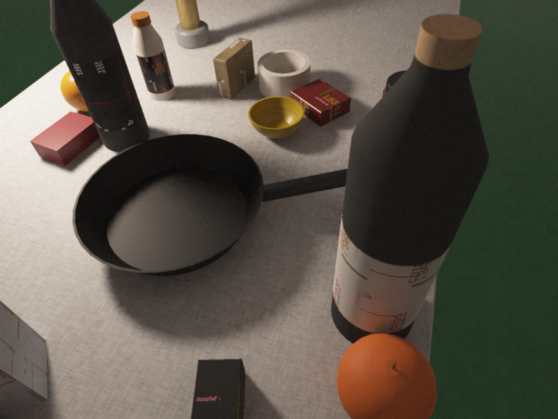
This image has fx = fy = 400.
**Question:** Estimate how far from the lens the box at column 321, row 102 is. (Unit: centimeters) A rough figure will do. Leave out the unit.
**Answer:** 66

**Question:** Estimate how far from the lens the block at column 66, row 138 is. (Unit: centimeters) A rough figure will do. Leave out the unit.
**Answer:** 62

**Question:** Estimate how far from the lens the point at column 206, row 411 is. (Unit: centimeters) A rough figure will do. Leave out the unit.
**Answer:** 34

